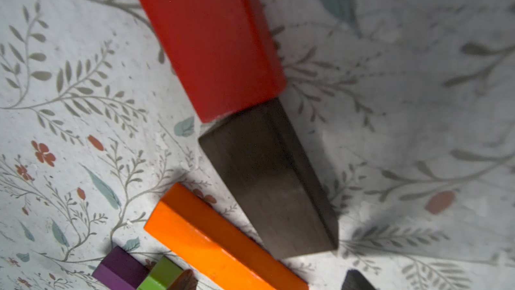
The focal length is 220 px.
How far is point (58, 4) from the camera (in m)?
0.08
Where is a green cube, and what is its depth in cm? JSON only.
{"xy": [165, 272], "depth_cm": 14.3}
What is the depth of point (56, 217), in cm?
16.4
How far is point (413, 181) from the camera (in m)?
0.08
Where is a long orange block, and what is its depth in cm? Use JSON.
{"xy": [184, 223], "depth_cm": 10.2}
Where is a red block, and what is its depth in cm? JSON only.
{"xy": [201, 5], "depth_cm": 5.6}
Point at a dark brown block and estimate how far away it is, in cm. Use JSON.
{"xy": [253, 149], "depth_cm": 7.2}
